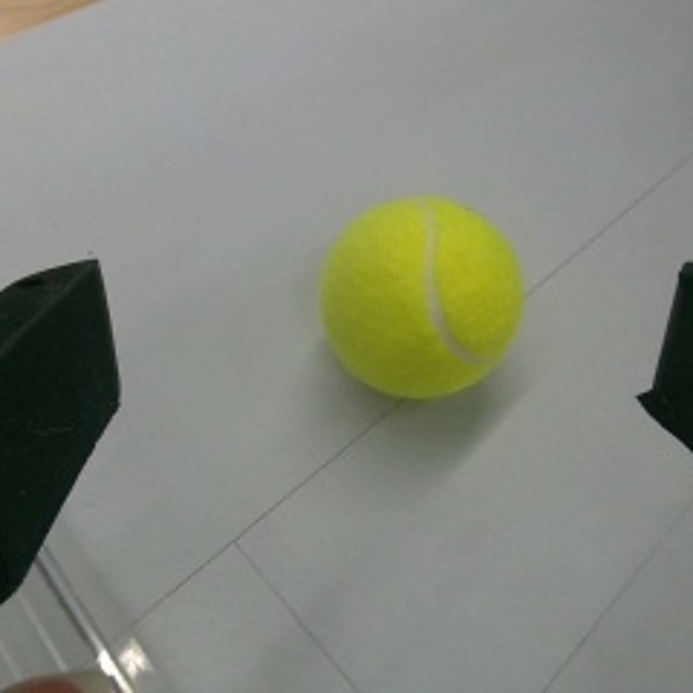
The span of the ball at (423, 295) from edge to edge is 0.06 meters.
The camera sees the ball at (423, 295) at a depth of 0.18 meters.
